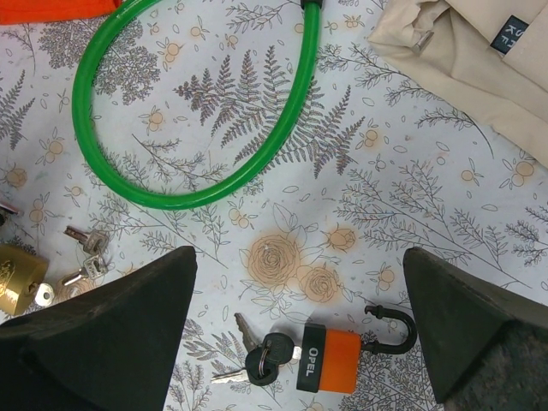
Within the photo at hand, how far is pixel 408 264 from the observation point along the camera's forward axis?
14.7 cm

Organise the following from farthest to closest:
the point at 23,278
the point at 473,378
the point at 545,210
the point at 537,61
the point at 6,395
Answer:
the point at 23,278, the point at 545,210, the point at 537,61, the point at 473,378, the point at 6,395

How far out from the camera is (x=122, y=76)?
1.071 ft

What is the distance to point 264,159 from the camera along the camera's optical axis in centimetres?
29.1

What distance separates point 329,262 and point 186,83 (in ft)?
0.62

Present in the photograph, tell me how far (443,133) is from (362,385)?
0.20 m

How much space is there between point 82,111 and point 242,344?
23.2cm

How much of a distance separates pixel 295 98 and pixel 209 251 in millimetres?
139

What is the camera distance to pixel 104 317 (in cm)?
8.5

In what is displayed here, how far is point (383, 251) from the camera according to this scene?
0.913 feet

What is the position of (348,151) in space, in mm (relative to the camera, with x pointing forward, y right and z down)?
(288, 58, -43)

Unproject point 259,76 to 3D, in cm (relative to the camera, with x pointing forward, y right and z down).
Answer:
(30.5, -1.2, -10.5)

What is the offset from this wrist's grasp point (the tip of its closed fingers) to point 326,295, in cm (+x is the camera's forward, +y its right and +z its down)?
(13.5, 3.1, 5.0)

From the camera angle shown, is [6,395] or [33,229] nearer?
[6,395]

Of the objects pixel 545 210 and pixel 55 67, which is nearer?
pixel 545 210

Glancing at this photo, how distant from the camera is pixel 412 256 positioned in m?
0.14

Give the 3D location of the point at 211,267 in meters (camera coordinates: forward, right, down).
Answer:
(0.302, -0.049, 0.050)

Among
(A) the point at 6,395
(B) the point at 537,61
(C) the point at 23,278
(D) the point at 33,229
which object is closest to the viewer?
(A) the point at 6,395

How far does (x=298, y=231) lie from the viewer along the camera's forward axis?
0.955 feet

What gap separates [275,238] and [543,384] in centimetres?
23.8

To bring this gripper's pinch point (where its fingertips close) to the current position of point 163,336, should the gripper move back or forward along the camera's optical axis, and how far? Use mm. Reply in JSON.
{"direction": "back", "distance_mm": 31}

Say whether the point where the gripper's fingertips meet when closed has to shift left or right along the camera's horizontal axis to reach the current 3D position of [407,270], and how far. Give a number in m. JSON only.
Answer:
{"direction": "right", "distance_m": 0.044}

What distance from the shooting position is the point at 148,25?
12.80 inches

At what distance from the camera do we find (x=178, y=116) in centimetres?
31.5

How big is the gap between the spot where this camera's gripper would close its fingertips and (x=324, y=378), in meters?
0.15

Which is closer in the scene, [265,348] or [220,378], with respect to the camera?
[265,348]

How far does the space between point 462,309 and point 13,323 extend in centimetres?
10.6
